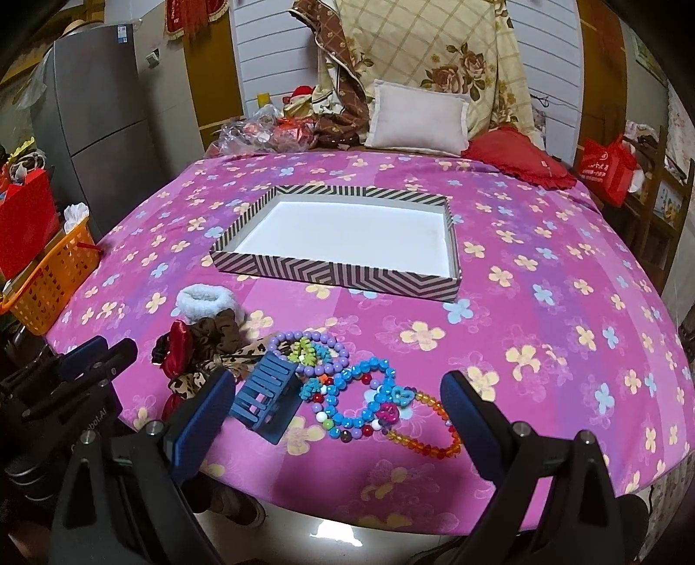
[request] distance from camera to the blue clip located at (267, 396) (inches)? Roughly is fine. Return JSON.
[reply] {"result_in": 7}
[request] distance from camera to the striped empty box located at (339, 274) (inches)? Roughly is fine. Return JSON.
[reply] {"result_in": 12}
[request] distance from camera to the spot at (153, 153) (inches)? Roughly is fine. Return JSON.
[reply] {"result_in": 44}
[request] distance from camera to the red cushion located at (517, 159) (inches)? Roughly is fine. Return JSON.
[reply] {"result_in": 24}
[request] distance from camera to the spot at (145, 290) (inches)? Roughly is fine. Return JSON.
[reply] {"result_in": 14}
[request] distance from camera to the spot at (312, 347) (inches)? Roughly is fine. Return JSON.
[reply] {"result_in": 10}
